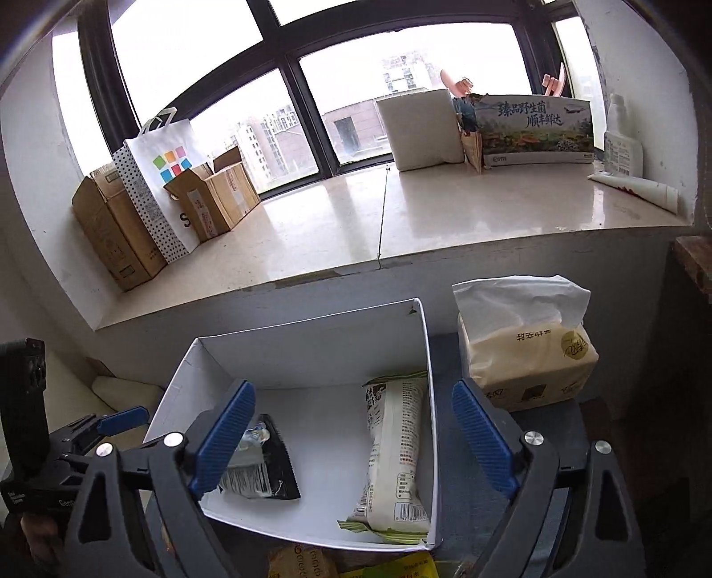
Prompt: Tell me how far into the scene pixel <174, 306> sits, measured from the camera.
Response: around 41.8 cm

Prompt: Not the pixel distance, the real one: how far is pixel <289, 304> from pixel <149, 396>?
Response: around 68.6 cm

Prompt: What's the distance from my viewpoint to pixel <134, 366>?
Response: around 65.1 cm

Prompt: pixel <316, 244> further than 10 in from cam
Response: yes

